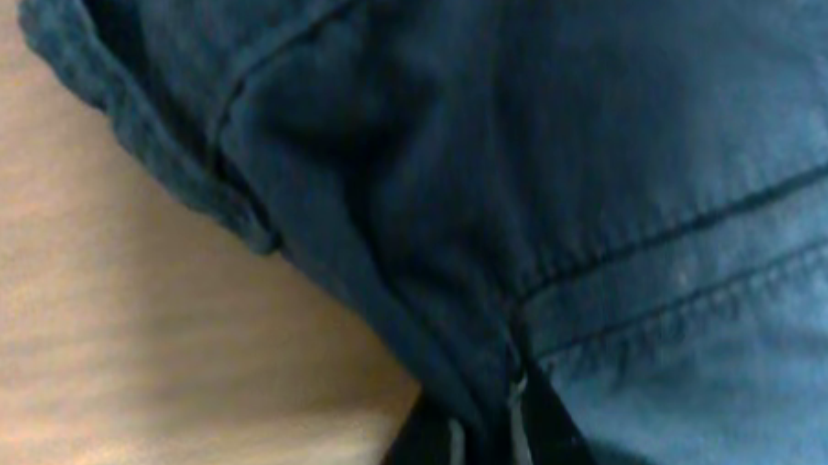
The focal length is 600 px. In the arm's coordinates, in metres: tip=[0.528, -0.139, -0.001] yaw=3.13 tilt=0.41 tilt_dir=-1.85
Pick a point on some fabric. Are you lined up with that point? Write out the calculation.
Fabric: at (623, 105)
Where the gripper would land: (475, 363)
Error right in the image ≈ 0.029 m
Error up in the image ≈ 0.048 m
Image right, in the arm's axes = (cos(yaw), sin(yaw)) = (cos(3.13), sin(3.13)) = (-1.000, 0.012)
Image up, in the arm's axes = (-sin(yaw), cos(yaw)) = (-0.012, -1.000)
Move = error right × image right + error up × image up = 0.029 × (-1.000, 0.012) + 0.048 × (-0.012, -1.000) = (-0.030, -0.048) m
Goal = tip + move = (0.528, -0.139) + (-0.030, -0.048) = (0.498, -0.187) m
Distance to move = √((-0.030)² + (-0.048)²) = 0.057 m
Lined up (within 0.02 m)? 0.057 ≥ 0.02, so no
